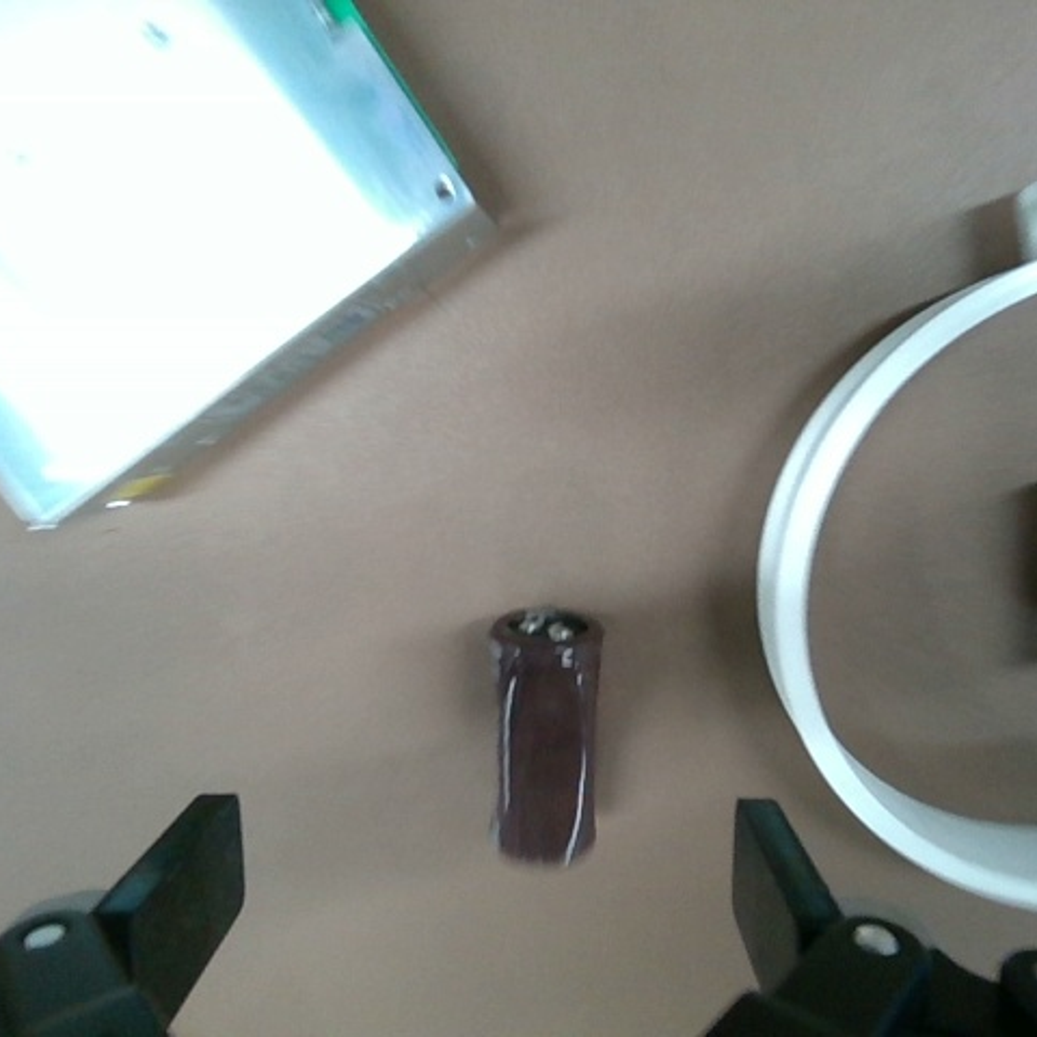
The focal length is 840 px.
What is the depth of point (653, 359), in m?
0.219
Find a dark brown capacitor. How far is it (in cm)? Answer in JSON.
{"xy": [549, 737], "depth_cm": 21.5}
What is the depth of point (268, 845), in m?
0.255
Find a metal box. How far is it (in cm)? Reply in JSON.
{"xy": [126, 240], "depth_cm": 18.4}
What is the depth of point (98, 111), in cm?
17.9
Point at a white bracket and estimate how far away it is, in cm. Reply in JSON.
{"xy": [787, 588], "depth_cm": 20.2}
